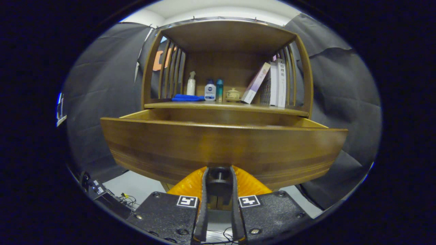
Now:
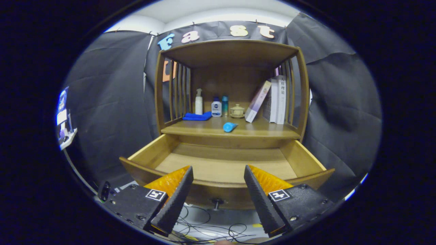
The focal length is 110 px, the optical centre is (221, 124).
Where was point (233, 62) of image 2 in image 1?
[231, 46]
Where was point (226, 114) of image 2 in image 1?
[221, 99]
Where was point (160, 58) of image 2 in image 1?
[158, 35]
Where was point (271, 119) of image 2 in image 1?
[271, 102]
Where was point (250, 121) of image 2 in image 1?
[248, 102]
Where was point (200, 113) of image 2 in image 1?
[192, 94]
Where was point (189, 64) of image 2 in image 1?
[185, 47]
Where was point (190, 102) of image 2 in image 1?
[181, 88]
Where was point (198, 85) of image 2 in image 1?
[192, 70]
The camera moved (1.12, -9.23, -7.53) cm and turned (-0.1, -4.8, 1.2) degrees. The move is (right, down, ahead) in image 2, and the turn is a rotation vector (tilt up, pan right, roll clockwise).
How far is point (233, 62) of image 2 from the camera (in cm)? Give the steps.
Same point in image 1: (231, 46)
Lens distortion: too large to triangulate
Estimated depth ≈ 52.4 cm
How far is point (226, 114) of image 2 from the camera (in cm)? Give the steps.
Same point in image 1: (221, 99)
Lens distortion: too large to triangulate
Estimated depth ≈ 66.7 cm
